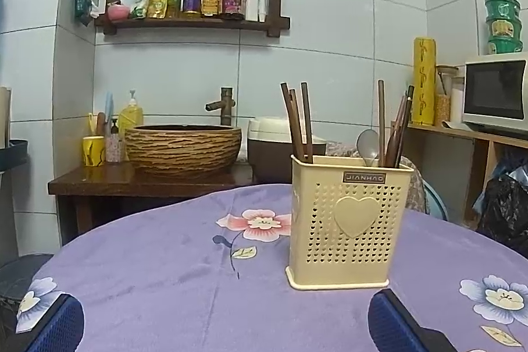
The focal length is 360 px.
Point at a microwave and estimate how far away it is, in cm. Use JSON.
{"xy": [516, 90], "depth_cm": 78.0}
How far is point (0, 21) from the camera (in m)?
0.884
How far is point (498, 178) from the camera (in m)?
0.773
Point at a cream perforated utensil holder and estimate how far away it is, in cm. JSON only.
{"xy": [348, 231], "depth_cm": 39.6}
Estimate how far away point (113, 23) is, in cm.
122.0
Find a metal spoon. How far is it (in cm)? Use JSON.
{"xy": [367, 144], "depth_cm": 43.3}
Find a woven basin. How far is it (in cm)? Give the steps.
Pixel: (182, 146)
Edges: (181, 125), (181, 176)
Size in the image = 176 - 125 = 51 px
Actual size ≈ 14.8 cm
Distance from the camera = focal length · actual size / size in the image = 360 · 14.8 / 51 = 104.5 cm
